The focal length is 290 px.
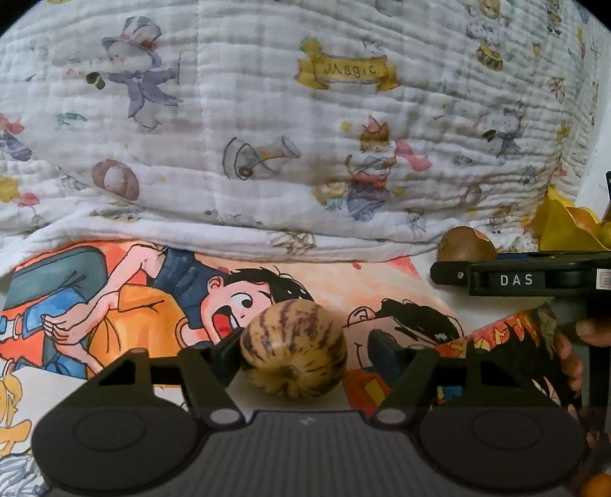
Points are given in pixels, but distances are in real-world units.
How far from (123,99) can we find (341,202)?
164mm

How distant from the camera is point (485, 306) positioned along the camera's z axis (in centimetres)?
22.7

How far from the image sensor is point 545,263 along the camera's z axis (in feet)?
0.400

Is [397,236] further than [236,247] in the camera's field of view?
Yes

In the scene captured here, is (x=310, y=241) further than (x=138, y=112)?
Yes

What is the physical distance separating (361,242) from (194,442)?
198 millimetres

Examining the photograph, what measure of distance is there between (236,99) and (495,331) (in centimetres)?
25.1

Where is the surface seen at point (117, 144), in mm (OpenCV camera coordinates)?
(-123, -78, 139)

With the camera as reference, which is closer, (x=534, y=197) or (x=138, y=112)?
(x=138, y=112)

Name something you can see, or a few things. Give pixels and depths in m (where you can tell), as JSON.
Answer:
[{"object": "cartoon-printed mat", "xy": [134, 291], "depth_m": 0.160}, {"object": "orange fruit", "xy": [598, 486]}, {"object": "white quilted blanket", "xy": [267, 134], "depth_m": 0.154}, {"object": "striped yellow-brown melon-like fruit", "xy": [294, 350], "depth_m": 0.119}, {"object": "kiwi", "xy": [464, 245], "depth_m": 0.231}]

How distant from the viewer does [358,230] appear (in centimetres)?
21.6

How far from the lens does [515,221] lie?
0.304 meters

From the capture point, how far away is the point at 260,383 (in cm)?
12.5

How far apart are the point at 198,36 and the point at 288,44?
0.166 feet

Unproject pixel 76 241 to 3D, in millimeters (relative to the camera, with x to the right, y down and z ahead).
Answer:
(-177, -18, 162)

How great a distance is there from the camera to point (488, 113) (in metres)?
0.185

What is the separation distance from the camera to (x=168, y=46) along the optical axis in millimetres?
106

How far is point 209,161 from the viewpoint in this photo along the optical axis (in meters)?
0.159
